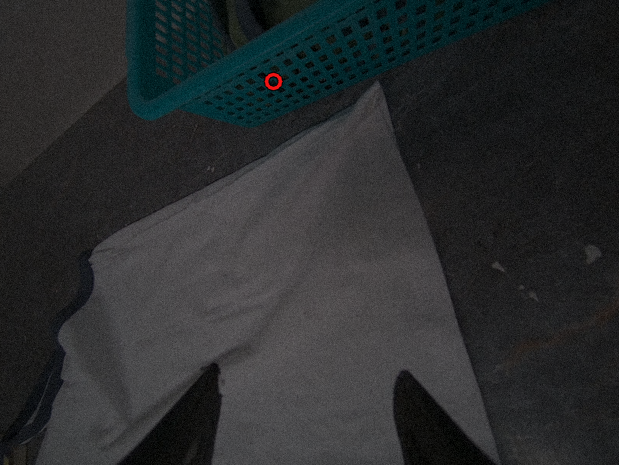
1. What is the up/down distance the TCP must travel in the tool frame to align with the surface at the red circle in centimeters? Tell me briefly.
Go 9 centimeters up.
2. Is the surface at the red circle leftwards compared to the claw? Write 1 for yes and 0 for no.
1
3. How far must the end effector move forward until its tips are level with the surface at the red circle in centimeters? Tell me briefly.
16 centimeters in the pointing direction.
